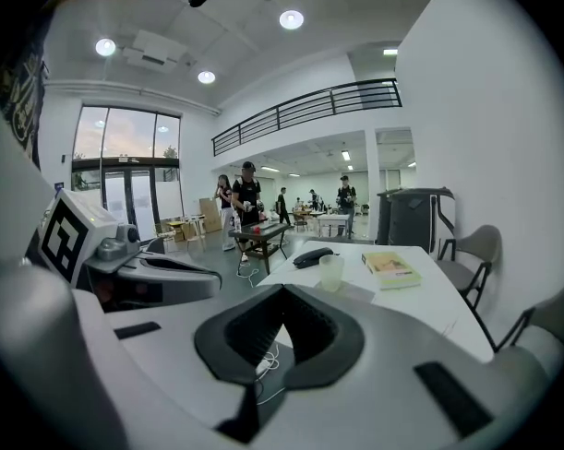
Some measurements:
Quick one: depth of the cup at (x=330, y=273)? Answer in a sentence.

The cup at (x=330, y=273) sits about 0.40 meters away.

As seen in the photo, which lies farther from the camera: the point at (x=202, y=183) or the point at (x=258, y=112)? Answer in a sentence.

The point at (x=202, y=183) is further away.

Can you tell how far the point at (x=263, y=137) is from the camera? Answer in a sentence.

That's 3.62 meters.

